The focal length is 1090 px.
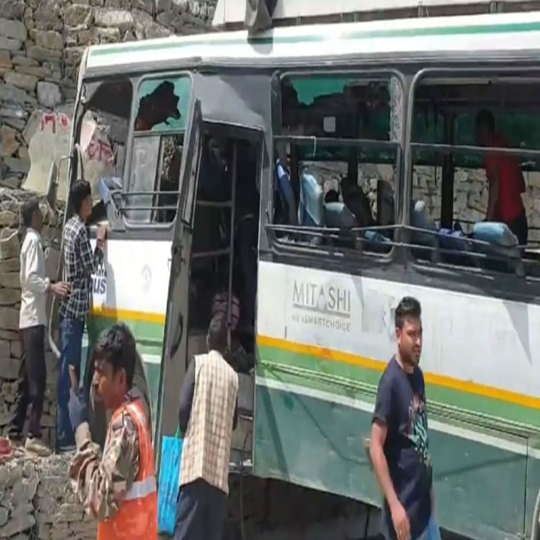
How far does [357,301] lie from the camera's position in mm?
5918

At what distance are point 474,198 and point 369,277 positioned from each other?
2.49m

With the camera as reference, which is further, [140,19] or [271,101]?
[140,19]

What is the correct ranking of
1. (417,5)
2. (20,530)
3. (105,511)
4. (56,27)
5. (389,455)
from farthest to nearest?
(56,27), (20,530), (417,5), (389,455), (105,511)

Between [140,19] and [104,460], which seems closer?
[104,460]

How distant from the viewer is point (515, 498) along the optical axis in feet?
17.0

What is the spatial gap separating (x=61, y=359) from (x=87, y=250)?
801 millimetres

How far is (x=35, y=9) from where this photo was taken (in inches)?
404

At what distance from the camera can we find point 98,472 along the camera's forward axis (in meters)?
4.11

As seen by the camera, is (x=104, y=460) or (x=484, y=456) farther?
(x=484, y=456)

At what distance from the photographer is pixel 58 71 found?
10.4 metres

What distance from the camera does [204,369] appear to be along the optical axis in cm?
554

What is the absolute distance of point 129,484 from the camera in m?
4.12

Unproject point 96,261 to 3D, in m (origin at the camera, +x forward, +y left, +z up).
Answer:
(7.45, 1.18, 0.06)

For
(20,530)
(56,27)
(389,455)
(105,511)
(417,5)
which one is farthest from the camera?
(56,27)

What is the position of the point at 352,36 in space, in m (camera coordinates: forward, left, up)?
(5.97, -0.45, 1.28)

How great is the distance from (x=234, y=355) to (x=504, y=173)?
7.03 feet

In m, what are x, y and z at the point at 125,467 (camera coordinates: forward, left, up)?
(4.09, 0.54, -0.74)

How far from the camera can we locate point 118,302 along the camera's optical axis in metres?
7.18

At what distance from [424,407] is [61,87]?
21.7 ft

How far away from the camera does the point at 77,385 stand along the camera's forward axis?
25.0ft

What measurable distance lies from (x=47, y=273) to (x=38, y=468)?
2.00 meters

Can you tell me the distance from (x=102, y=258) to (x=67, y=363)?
81 centimetres
